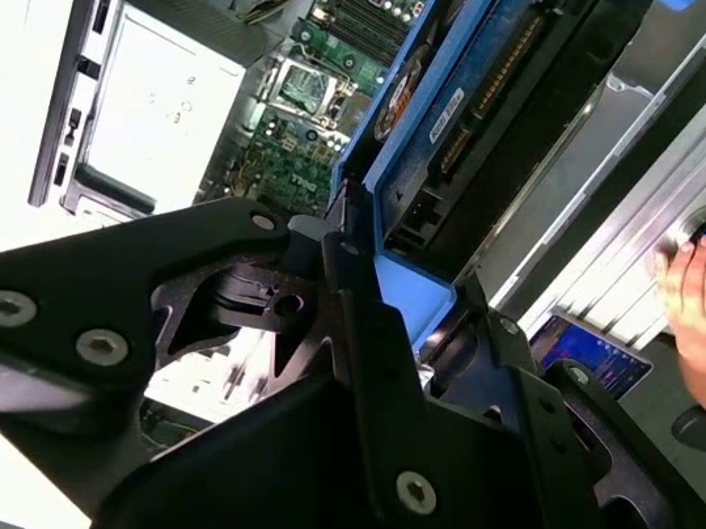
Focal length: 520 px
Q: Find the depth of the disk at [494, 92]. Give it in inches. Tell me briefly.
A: The disk at [494, 92] sits 4.7 inches from the camera.
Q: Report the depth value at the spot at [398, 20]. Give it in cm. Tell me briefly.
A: The spot at [398, 20] has a depth from the camera of 43.6 centimeters.
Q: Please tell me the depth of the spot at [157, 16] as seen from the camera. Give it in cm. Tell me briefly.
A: The estimated depth of the spot at [157, 16] from the camera is 32.6 centimeters.
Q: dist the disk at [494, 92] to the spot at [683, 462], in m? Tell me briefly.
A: The estimated distance from the spot at [683, 462] to the disk at [494, 92] is 2.146 meters.
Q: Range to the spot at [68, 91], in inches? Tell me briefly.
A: In camera coordinates, the spot at [68, 91] has a depth of 13.1 inches.
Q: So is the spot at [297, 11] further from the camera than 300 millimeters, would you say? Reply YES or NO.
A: YES
